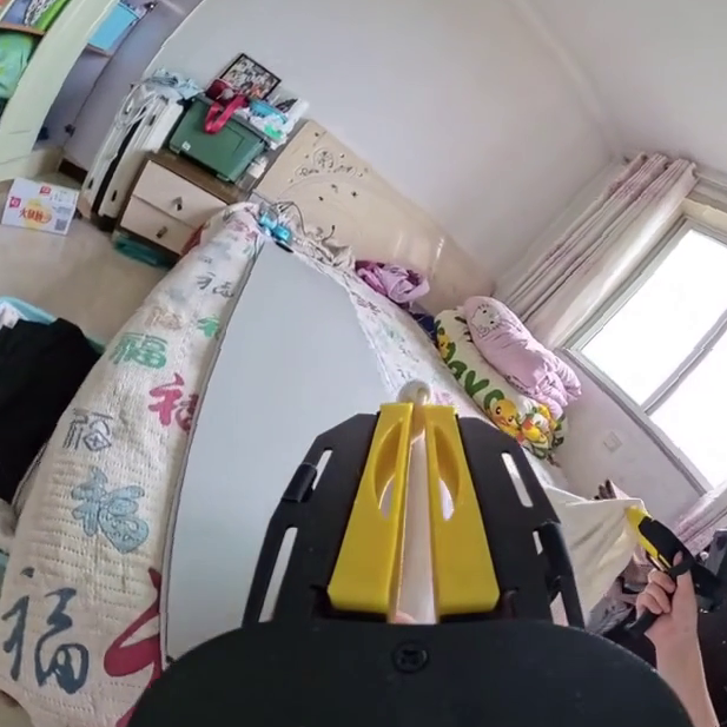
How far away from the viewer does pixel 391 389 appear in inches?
40.71

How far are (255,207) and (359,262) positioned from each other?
2.853 ft

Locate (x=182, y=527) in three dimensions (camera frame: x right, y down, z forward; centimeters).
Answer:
(-20.4, 16.9, 30.6)

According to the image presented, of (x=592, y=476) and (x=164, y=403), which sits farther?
(x=592, y=476)

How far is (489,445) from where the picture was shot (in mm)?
92

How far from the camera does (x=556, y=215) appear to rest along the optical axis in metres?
2.53

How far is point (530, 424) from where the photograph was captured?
5.043 ft

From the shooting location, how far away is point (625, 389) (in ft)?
5.90

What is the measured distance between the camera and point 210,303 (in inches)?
30.74

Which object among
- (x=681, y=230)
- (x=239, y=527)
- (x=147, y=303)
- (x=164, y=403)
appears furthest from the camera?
(x=681, y=230)

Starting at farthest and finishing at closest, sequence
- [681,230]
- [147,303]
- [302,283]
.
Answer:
[681,230] → [302,283] → [147,303]

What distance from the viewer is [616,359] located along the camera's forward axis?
6.368 feet

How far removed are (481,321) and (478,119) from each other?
1.59 m

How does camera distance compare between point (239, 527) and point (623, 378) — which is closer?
point (239, 527)

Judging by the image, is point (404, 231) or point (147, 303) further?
point (404, 231)

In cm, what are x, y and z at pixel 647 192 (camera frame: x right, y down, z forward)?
(211.6, -142.7, 175.3)

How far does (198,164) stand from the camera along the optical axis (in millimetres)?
1659

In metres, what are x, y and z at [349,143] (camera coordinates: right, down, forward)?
(-0.150, -1.525, 2.037)

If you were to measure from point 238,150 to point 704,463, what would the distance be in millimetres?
3253

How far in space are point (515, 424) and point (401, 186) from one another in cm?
186.2

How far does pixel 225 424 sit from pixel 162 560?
231 millimetres

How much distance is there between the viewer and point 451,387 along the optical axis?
1561 millimetres

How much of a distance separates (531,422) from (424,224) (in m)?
1.71
